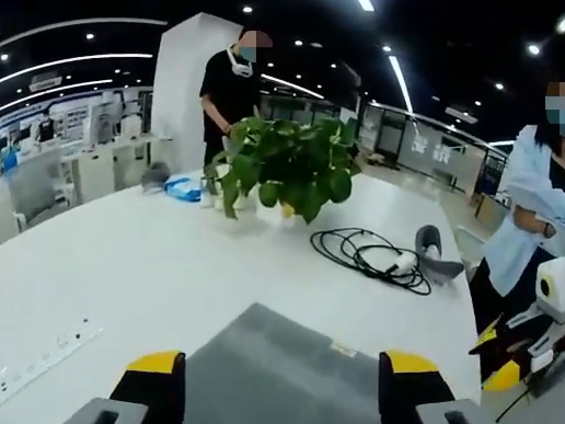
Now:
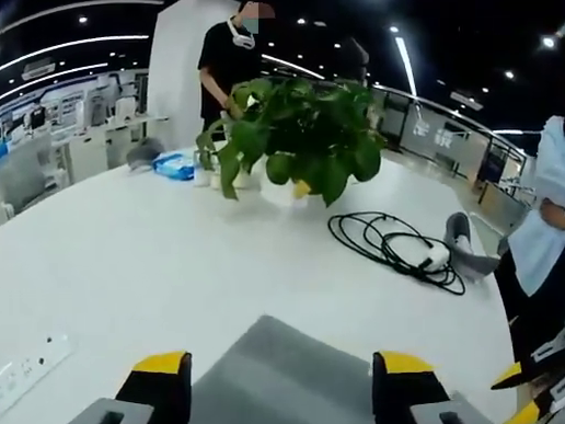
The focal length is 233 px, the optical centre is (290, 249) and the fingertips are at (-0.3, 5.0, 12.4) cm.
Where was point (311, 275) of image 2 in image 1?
[293, 278]
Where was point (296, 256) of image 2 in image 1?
[282, 264]
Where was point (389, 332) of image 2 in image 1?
[354, 320]
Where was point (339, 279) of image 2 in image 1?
[316, 281]
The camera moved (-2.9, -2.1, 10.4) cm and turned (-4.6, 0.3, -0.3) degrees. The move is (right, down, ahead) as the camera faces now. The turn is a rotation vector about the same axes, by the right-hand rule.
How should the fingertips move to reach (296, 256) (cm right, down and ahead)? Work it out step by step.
In image 1: (282, 264)
Lens distortion: small
With the camera's turn undone = (282, 264) rotated by (4.6, -0.3, 0.3) degrees = (281, 245)
Shift in x = 281 − 296 = -15 px
Pixels from centre = 281 − 290 = -9 px
Depth = (focal length × move right − pixels from centre × move ahead) / shift = (233 × (-2.9) − (-9) × 10.4) / (-15) = (-675.7 − (-93.6)) / (-15) = -582.1 / (-15) = 38.8 cm
Right of the camera = (x − centre x) × depth / focal length = (296 − 290) × 38.8 / 233 = 1.0 cm
Down from the camera = (y − centre y) × depth / focal length = (256 − 249) × 38.8 / 233 = 1.2 cm
From the fingertips = (right, down, depth) − fingertips = (1.0, 1.2, 38.8) − (-0.3, 5.0, 12.4) = (1.3, -3.8, 26.4) cm
Between the fingers? no
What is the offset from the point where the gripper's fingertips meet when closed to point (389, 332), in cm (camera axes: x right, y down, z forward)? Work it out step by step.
In image 1: (354, 320)
Lens distortion: too large to triangulate
Estimated depth ≈ 27.8 cm
Right of the camera ≈ 13.3 cm
Down from the camera ≈ 11.1 cm
From the fingertips = (right, down, depth) − fingertips = (13.3, 11.1, 27.8) − (-0.3, 5.0, 12.4) = (13.6, 6.1, 15.4) cm
Between the fingers? no
